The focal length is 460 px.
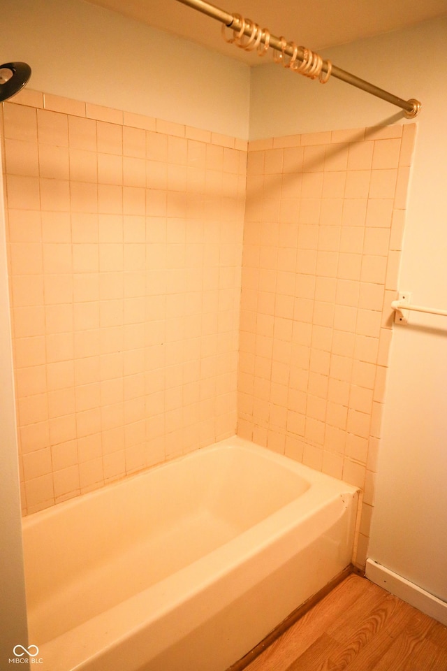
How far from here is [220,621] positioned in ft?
5.15

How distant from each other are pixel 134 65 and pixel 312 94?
0.79 meters

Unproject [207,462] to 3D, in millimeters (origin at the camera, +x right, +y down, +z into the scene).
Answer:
(-83, 672, 2445)

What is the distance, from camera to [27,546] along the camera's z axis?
1.78 meters

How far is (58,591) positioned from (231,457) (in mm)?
1032

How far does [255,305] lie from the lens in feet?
8.09

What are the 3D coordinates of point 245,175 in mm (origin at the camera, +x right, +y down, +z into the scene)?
(114, -828, 2395)

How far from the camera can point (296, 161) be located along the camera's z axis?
2.17 m

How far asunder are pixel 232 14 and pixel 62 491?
1805 millimetres

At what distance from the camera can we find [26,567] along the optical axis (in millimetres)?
1754

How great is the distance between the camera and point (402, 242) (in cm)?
187

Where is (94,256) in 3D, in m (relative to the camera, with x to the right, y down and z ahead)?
(-0.52, -0.32, 1.88)

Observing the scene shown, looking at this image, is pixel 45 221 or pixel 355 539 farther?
pixel 355 539

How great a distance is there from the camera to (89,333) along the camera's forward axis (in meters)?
1.92

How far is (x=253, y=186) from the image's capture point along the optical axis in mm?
2377

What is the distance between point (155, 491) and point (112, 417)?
0.44 m

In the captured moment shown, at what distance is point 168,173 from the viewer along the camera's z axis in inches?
81.2

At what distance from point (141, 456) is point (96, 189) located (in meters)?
1.23

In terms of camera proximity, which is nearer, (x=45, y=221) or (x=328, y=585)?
(x=45, y=221)

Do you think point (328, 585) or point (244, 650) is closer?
point (244, 650)

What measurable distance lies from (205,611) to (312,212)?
1676mm
